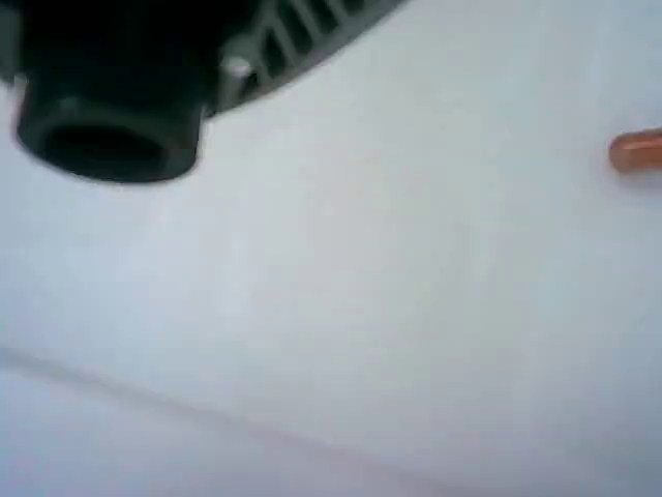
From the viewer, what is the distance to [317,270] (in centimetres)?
22.4

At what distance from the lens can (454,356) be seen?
0.228 metres

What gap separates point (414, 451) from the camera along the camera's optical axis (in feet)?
0.773

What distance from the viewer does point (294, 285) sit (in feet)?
0.741

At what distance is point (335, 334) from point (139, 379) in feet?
0.335

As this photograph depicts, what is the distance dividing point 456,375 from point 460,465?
0.047 meters

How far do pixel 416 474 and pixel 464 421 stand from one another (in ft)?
0.121

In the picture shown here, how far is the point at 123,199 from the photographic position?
221 millimetres

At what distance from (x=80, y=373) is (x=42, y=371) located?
2.0 cm

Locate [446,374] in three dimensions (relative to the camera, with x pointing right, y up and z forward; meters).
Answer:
(0.051, -0.062, 0.229)

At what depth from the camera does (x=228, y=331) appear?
9.07 inches

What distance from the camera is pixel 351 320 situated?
226 millimetres

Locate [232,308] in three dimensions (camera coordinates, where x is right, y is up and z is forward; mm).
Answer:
(-54, -29, 228)

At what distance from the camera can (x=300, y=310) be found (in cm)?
22.8
